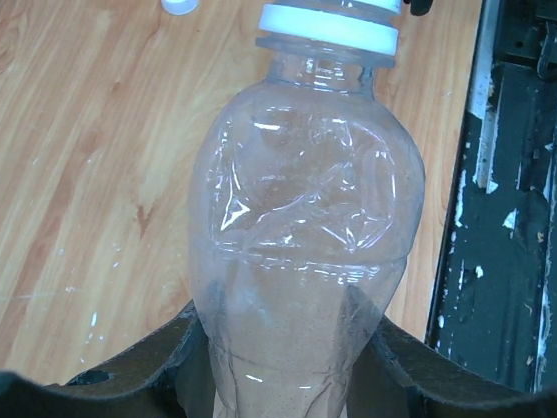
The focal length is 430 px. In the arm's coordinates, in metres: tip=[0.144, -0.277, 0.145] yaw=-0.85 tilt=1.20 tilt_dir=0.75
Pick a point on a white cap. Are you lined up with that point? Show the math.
White cap: pixel (326, 27)
Spot straight below the gripper: (284, 294)
Error right in the image: about 0.014 m
Error up in the image: about 0.038 m
Image right, in the arm's axes = (cos(yaw), sin(yaw)) = (cos(-0.85), sin(-0.85)) = (0.660, -0.751)
Image up, in the arm's axes = (-sin(yaw), cos(yaw)) = (0.751, 0.660)
Move = error right * image right + error up * image up = 0.014 * (0.660, -0.751) + 0.038 * (0.751, 0.660) = (0.038, 0.015) m
New position = tip + move = (0.144, -0.277) + (0.038, 0.015) = (0.182, -0.262) m
Distance to move = sqrt(0.038^2 + 0.015^2) = 0.041 m
Lined up (within 0.02 m)? 0.041 >= 0.02, so no
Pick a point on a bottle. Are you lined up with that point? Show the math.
Bottle: pixel (308, 175)
Spot straight below the gripper: (284, 294)
Error right in the image: about 0.010 m
Error up in the image: about 0.013 m
Image right, in the arm's axes = (cos(yaw), sin(yaw)) = (cos(-0.85), sin(-0.85)) = (0.660, -0.751)
Image up, in the arm's axes = (-sin(yaw), cos(yaw)) = (0.751, 0.660)
Move = error right * image right + error up * image up = 0.010 * (0.660, -0.751) + 0.013 * (0.751, 0.660) = (0.016, 0.001) m
New position = tip + move = (0.144, -0.277) + (0.016, 0.001) = (0.160, -0.276) m
Distance to move = sqrt(0.016^2 + 0.001^2) = 0.016 m
Lined up (within 0.02 m)? 0.016 < 0.02, so yes
